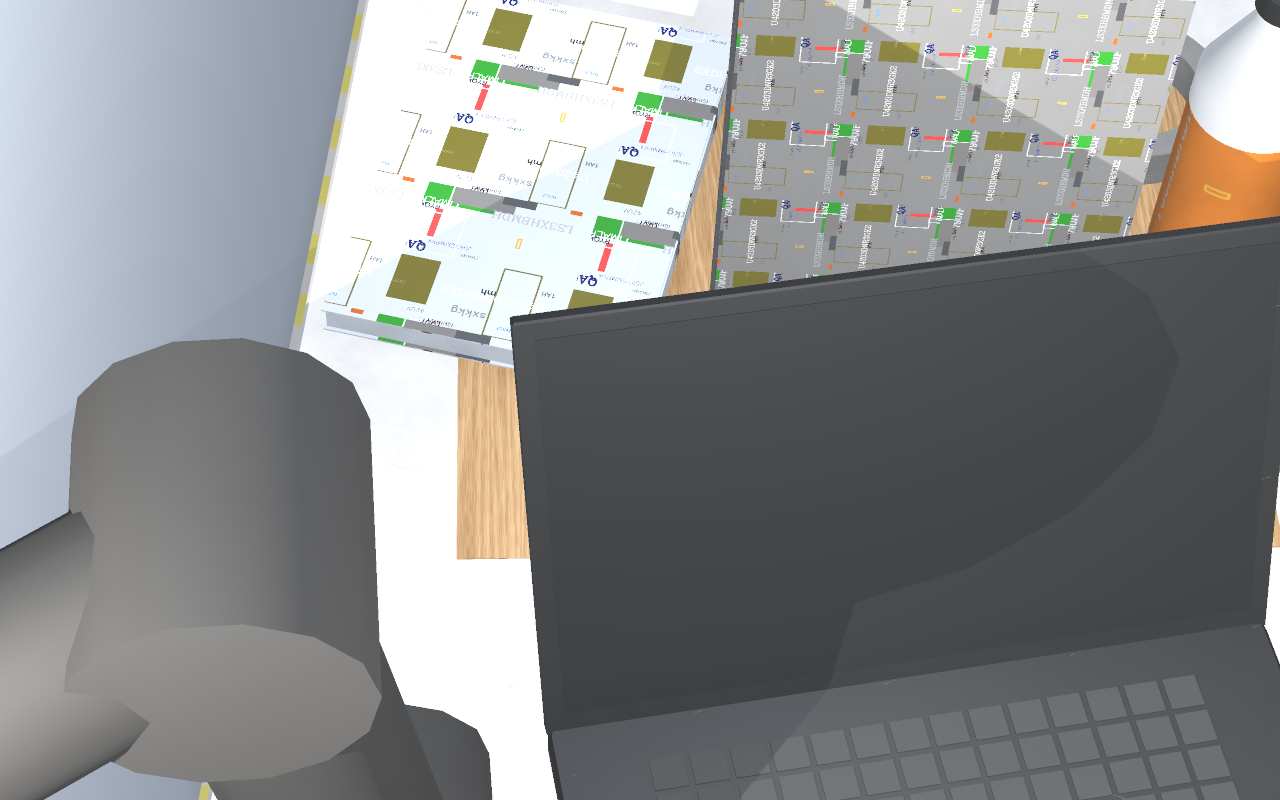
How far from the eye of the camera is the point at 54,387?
1546 mm

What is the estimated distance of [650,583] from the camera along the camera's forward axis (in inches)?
44.84

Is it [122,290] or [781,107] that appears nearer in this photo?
[781,107]

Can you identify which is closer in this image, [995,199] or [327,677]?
[327,677]

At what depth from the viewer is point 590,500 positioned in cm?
111.2

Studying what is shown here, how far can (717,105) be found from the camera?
4.588 ft

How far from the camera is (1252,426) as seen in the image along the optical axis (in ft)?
3.799

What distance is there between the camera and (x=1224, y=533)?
3.889ft

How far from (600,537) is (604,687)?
8.2 cm

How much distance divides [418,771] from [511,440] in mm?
419

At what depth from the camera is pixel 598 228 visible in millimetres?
1342

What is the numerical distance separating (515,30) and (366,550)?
2.336ft

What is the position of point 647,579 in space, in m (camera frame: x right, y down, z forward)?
(0.003, 0.081, 1.138)

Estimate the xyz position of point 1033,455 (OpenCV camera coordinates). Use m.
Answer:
(0.178, 0.025, 1.143)

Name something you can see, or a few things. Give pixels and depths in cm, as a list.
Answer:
- book (530,175): 136.3 cm

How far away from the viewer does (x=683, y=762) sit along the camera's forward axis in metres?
1.161

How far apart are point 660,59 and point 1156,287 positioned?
0.399 metres

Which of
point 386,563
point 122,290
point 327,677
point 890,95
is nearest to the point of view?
point 327,677
